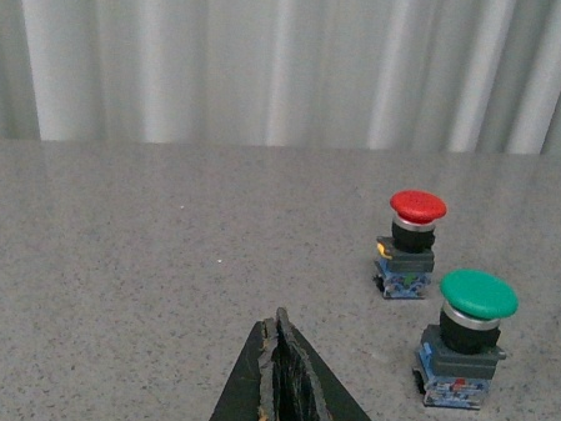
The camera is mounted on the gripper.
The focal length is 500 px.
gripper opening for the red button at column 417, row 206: 36 mm
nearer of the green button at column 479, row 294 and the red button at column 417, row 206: The green button
